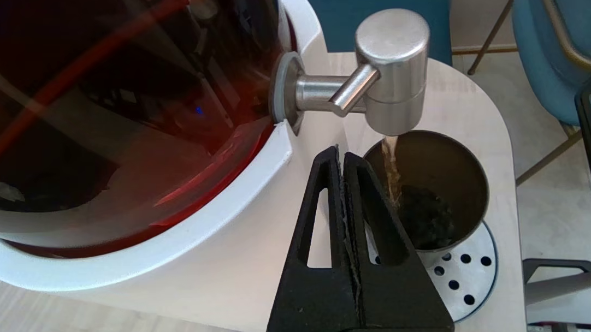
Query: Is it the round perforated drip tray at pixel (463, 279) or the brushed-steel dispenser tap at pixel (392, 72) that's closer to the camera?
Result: brushed-steel dispenser tap
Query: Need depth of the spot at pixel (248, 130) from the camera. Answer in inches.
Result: 5.8
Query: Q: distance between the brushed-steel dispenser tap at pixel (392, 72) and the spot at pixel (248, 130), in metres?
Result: 0.060
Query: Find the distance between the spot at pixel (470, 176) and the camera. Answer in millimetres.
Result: 221
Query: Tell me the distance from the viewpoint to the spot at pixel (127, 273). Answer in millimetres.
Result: 128
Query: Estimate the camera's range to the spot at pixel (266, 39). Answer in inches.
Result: 5.6
